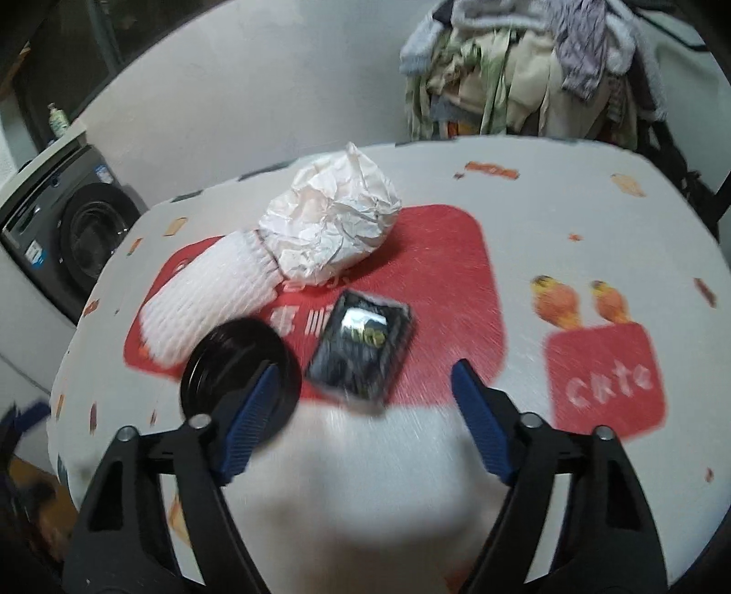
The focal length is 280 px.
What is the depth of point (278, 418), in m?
0.148
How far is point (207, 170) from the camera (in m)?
0.937
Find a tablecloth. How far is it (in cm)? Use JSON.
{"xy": [571, 192], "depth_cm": 22.0}
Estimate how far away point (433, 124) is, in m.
0.767
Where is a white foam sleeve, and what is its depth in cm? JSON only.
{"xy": [206, 297], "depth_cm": 18.9}
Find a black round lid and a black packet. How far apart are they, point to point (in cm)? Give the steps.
Black round lid: pixel (229, 361), depth: about 18.5 cm
Black packet: pixel (361, 347), depth: about 15.6 cm
Difference across the image: about 10.0 cm
Depth difference = 18.5 - 15.6 = 2.9 cm
Distance = sqrt(difference across the image^2 + depth difference^2) = sqrt(10.0^2 + 2.9^2) = 10.4 cm
